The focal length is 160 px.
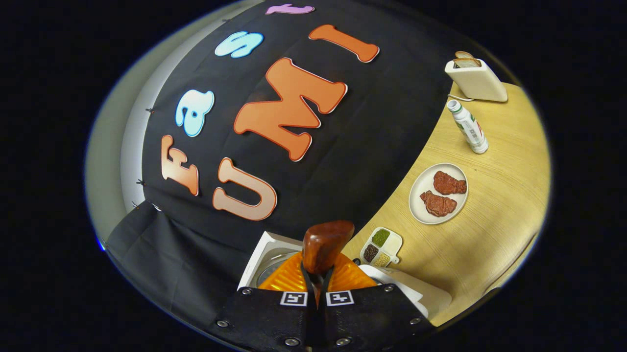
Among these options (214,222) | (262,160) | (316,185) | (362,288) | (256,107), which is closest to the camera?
(362,288)

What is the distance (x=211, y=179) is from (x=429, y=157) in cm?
91.3

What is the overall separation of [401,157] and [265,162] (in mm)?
553

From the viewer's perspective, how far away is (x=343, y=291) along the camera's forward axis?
0.212 ft

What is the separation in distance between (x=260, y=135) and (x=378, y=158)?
461 mm

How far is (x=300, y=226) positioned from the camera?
730mm

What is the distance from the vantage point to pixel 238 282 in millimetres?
579

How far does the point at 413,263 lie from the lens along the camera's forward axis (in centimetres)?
32.8

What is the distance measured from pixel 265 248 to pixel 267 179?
0.415 metres

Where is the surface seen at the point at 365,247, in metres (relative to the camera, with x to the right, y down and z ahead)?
(0.202, 0.307, 0.555)

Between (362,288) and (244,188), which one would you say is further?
(244,188)

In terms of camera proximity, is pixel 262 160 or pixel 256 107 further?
pixel 262 160

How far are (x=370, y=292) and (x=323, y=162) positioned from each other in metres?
0.543

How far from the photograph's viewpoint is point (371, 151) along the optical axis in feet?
1.868

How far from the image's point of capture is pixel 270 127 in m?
0.517

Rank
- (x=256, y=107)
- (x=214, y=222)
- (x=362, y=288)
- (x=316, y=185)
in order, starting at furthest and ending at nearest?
(x=214, y=222) > (x=316, y=185) > (x=256, y=107) > (x=362, y=288)

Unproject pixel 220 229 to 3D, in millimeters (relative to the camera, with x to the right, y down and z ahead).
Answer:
(-535, 317, 735)

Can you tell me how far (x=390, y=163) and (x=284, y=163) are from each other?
42.4 centimetres

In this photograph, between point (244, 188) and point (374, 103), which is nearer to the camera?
point (374, 103)

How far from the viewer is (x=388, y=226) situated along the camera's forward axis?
52.0 centimetres

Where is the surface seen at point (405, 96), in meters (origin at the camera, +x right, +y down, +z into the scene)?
(0.362, -0.381, 0.464)

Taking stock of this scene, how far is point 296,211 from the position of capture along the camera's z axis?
2.246 ft

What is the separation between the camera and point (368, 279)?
79 mm
